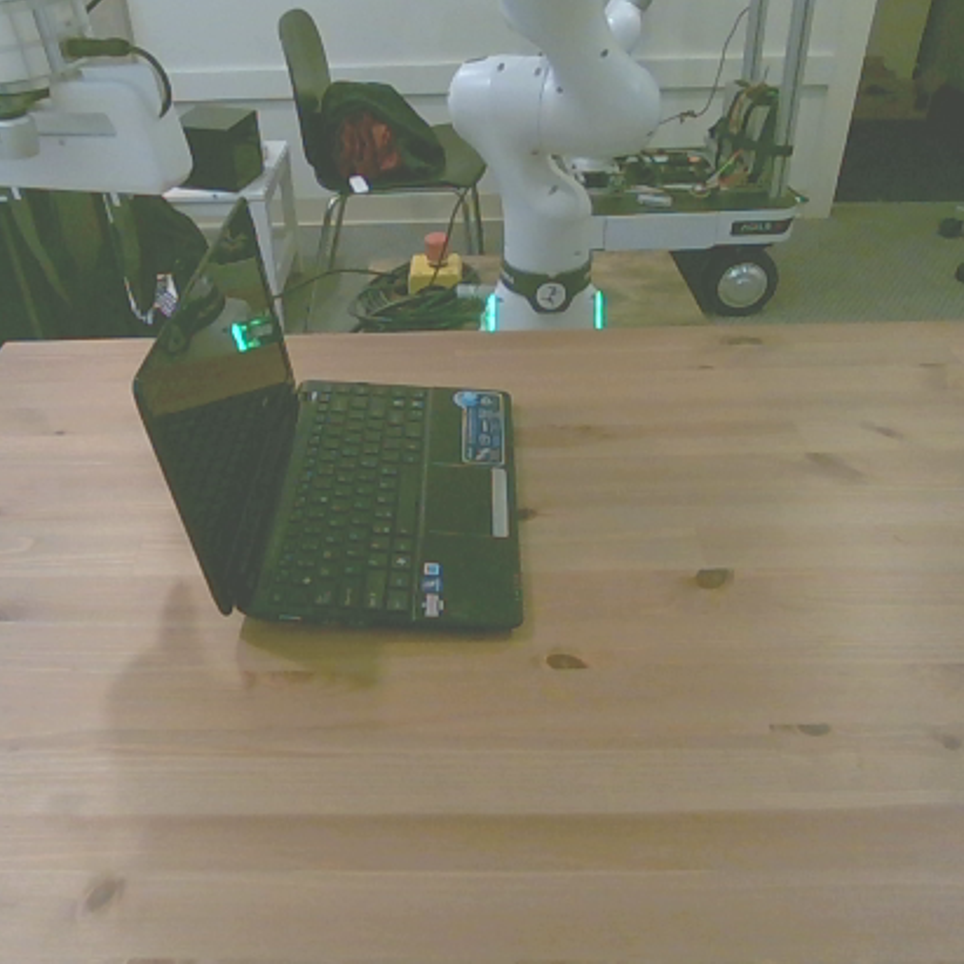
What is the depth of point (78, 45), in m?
0.578
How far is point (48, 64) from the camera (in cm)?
57.5
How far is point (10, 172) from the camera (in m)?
0.646
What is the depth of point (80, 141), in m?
0.604
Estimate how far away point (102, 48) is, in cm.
57.2
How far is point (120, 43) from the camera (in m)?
0.565
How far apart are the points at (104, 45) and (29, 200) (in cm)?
14.9
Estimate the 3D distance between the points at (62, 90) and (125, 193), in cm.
7.4
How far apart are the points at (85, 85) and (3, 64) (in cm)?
4.9
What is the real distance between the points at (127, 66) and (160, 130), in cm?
4.1
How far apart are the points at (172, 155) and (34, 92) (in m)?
0.095
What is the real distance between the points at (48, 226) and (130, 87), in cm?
16.5
